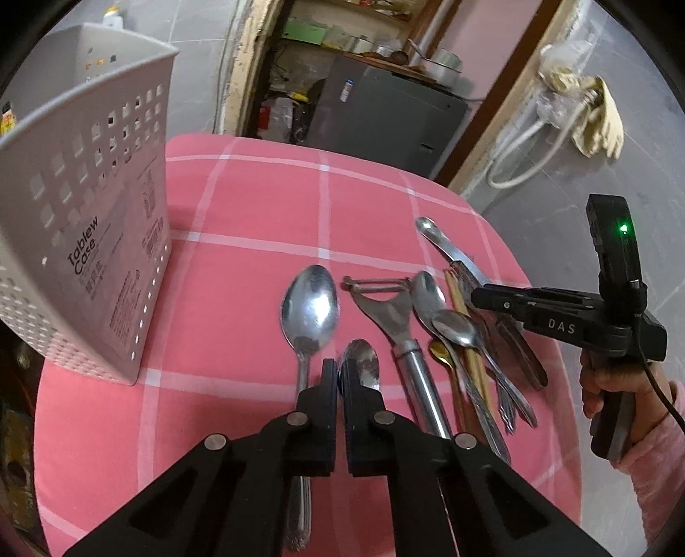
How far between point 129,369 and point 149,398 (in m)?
0.020

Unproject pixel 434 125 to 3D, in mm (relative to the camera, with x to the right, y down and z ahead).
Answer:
(403, -728, 880)

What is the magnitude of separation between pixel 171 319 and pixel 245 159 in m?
0.175

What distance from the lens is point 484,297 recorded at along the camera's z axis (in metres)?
0.205

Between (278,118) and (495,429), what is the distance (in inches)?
61.61

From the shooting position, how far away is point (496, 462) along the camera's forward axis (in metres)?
0.053

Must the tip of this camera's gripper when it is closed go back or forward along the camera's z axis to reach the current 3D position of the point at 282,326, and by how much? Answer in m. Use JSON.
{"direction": "forward", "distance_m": 0.028}

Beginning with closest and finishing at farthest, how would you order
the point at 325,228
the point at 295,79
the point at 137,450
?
1. the point at 137,450
2. the point at 325,228
3. the point at 295,79

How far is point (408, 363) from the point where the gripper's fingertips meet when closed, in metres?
0.057

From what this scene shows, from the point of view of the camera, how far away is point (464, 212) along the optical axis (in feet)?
0.987

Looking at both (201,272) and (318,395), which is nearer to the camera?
(318,395)

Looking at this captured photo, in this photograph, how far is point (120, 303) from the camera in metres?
0.089

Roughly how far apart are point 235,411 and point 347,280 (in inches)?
4.62

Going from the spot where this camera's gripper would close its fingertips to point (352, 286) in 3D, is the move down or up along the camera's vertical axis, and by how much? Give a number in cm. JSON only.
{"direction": "up", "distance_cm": 4.3}

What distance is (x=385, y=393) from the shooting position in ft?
0.516

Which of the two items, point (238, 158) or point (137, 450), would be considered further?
point (238, 158)

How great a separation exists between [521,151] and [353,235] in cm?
77.2

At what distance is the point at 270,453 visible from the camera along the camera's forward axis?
0.201ft

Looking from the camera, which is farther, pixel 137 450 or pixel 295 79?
pixel 295 79

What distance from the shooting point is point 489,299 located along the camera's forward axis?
0.200 metres

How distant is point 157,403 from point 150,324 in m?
0.049

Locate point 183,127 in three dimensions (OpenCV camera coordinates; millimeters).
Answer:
(-373, -412, 454)

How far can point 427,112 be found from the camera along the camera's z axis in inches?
32.53

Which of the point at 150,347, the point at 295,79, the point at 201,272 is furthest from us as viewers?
the point at 295,79

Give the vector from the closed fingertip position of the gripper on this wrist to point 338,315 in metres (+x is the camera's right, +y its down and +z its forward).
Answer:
(0.000, -0.024, 0.034)

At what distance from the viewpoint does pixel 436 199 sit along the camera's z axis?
29.4cm

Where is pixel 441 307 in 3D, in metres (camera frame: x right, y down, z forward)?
(0.086, 0.008, 0.207)
